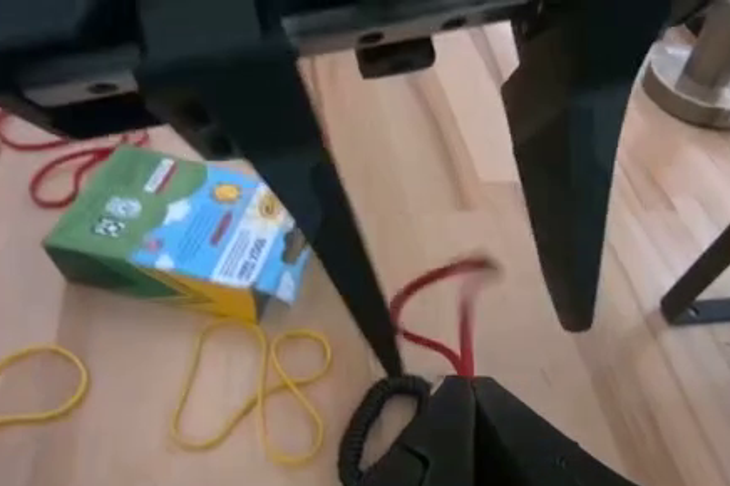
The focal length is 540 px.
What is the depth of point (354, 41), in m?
0.125
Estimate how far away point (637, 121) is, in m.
0.435
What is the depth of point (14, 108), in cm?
11.1
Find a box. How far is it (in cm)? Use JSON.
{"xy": [174, 233], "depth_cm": 25.4}
